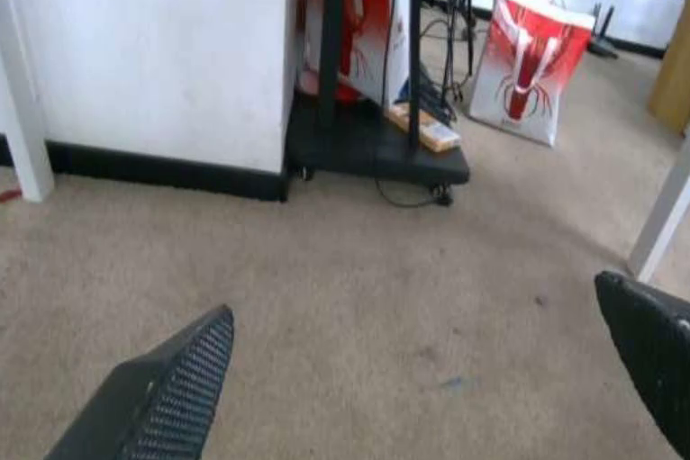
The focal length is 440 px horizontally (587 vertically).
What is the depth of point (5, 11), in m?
0.66
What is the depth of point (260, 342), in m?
0.65
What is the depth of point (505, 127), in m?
1.43
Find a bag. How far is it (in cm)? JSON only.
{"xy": [535, 38], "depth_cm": 130.3}
